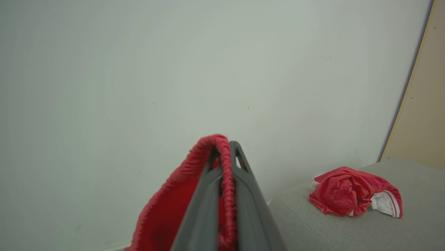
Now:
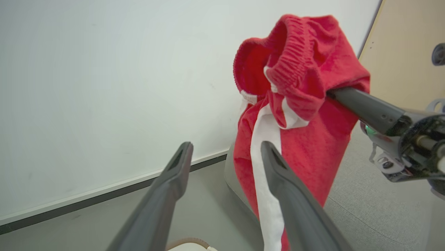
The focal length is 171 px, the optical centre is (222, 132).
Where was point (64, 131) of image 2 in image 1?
[116, 190]
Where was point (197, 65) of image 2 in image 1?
[236, 130]
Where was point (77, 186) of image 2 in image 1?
[116, 240]
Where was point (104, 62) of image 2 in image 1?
[159, 133]
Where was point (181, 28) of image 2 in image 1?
[224, 102]
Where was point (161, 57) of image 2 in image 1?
[205, 126]
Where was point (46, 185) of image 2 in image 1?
[91, 238]
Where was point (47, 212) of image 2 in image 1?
out of view
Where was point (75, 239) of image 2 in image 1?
out of view
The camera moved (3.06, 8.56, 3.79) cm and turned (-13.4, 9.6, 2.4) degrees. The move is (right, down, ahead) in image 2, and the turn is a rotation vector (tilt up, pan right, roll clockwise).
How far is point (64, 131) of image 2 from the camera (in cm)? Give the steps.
Match in image 1: (116, 190)
Lens distortion: too large to triangulate
Depth ≈ 49.5 cm
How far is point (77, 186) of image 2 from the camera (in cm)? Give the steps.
Match in image 1: (116, 240)
Lens distortion: too large to triangulate
Depth ≈ 58.8 cm
